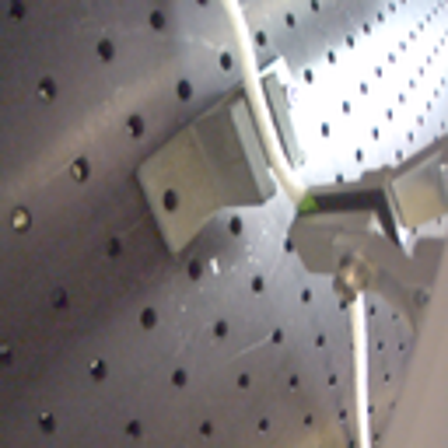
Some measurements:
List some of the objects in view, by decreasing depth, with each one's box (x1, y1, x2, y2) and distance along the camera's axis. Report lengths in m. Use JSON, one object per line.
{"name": "metal angle bracket", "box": [136, 63, 301, 256], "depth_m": 0.145}
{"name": "white cable", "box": [220, 0, 308, 203], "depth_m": 0.131}

